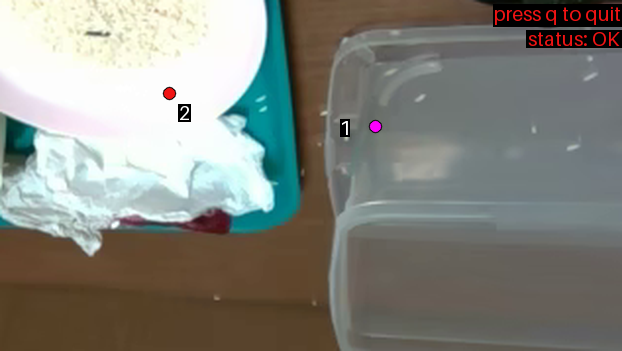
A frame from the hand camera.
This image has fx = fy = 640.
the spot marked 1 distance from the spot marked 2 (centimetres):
11.2
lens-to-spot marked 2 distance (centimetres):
34.0
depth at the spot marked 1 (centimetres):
30.8
